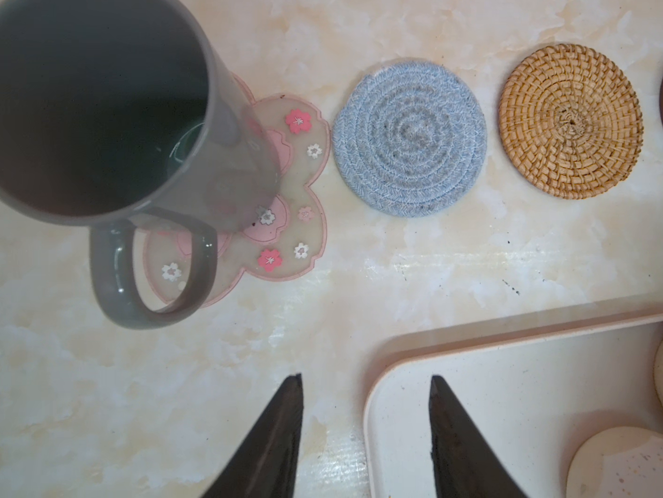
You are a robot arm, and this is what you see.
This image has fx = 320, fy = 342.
1. Is the gripper's horizontal pixel coordinate smaller or larger than the grey cup's, when x is measured from the right edge of the camera image?
smaller
2. To place a caption next to the grey cup outside the gap between the grey cup and the gripper, should it sit to the left or right of the grey cup?
left
